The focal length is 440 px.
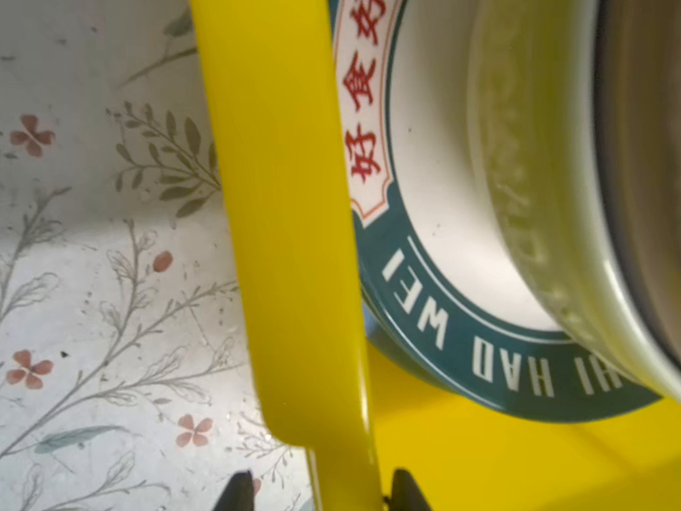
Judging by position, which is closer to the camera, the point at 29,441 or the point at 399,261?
the point at 399,261

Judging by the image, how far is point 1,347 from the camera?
0.147 metres

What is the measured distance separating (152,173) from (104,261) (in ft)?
0.111

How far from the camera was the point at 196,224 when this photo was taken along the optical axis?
15.8 centimetres

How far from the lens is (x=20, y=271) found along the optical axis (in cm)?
14.4

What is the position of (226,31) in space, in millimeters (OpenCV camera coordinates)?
(-16, -29, 61)

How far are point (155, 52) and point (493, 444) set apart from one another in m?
0.172

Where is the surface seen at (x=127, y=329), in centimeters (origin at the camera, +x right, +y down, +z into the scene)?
(-7.8, 2.5, 15.8)

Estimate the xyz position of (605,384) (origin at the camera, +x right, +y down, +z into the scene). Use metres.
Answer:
(0.092, 0.042, 0.162)

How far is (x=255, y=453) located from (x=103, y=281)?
8.9 centimetres

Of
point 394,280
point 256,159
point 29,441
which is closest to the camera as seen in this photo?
point 256,159

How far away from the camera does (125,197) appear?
14.9 centimetres

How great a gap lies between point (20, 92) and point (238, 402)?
12.7 cm

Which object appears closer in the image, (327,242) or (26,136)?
(327,242)

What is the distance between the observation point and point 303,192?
0.221 ft

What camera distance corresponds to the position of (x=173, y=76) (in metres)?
0.147

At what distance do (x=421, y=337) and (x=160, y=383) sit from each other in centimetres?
10.0

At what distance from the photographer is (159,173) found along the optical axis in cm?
15.1

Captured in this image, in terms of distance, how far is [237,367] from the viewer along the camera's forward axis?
0.569 ft

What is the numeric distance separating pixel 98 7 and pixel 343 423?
5.54 inches

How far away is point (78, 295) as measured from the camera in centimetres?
15.1

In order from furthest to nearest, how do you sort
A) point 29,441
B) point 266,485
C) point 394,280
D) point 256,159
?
point 266,485
point 29,441
point 394,280
point 256,159

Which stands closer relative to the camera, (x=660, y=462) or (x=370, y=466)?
(x=370, y=466)
